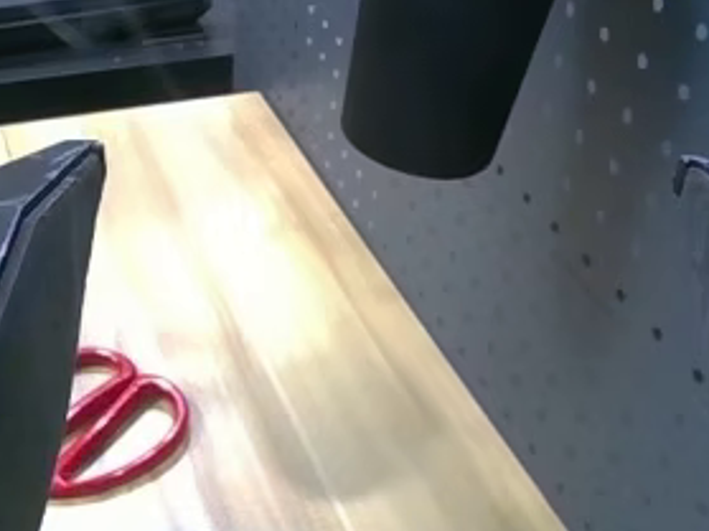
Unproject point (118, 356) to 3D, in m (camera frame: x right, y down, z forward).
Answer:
(-0.127, 0.048, 0.548)

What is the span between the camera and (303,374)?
56.3cm

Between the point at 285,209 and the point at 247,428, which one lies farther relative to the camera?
the point at 285,209

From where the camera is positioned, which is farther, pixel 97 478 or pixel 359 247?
pixel 359 247

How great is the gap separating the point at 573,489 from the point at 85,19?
2.497ft

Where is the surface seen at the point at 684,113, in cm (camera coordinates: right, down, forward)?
(11.9, -5.6, 36.7)

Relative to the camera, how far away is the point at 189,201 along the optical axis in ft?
2.219

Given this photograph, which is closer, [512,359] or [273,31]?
[512,359]

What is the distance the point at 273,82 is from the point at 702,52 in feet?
1.495

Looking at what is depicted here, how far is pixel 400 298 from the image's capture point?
620 millimetres

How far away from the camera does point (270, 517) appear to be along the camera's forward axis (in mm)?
488

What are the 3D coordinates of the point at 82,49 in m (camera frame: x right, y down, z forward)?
(-0.289, -0.228, 1.038)

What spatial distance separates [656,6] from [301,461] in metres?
0.279

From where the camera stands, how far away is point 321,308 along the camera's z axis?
1.991 feet

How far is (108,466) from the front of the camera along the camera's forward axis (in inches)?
19.68

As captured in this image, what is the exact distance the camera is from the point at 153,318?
0.583 metres

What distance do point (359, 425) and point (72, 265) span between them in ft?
1.431

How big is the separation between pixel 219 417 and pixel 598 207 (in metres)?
0.225

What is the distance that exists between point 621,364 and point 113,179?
38.9cm

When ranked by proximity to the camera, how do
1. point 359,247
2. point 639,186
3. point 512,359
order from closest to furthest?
point 639,186 < point 512,359 < point 359,247

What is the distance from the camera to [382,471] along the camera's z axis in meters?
0.516

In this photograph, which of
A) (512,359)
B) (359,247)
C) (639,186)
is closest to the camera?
(639,186)

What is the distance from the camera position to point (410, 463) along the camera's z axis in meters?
0.522
